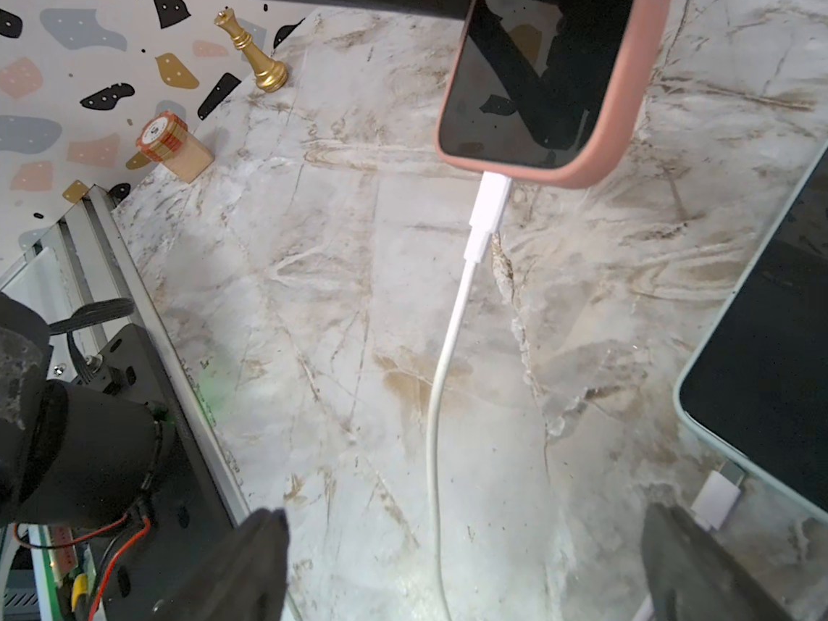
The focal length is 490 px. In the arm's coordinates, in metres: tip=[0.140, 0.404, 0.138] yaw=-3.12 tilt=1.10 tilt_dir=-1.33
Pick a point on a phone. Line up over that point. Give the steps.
Phone: pixel (825, 367)
Spot straight below the gripper: (591, 569)
Error right in the picture ≈ 0.096 m
Error up in the picture ≈ 0.058 m
Picture right, in the arm's axes = (cos(yaw), sin(yaw)) = (cos(-3.12), sin(-3.12)) = (-1.000, -0.022)
Picture up, in the arm's axes = (-sin(yaw), cos(yaw)) = (0.022, -1.000)
Move = error right × picture right + error up × picture up = 0.096 × (-1.000, -0.022) + 0.058 × (0.022, -1.000) = (-0.095, -0.060) m
Target = tip + move = (0.140, 0.404) + (-0.095, -0.060) = (0.045, 0.344) m
Distance to move = √((-0.095)² + (-0.060)²) = 0.112 m
Lined up already (within 0.02 m)? 0.112 ≥ 0.02, so no
